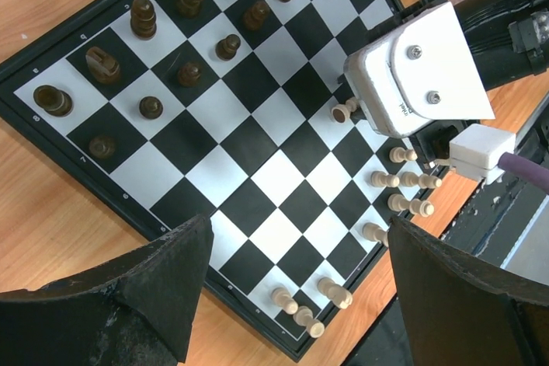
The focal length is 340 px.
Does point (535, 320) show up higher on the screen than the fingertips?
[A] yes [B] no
B
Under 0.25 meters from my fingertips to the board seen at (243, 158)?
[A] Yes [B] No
A
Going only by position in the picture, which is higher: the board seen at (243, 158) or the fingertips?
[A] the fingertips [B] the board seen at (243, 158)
B
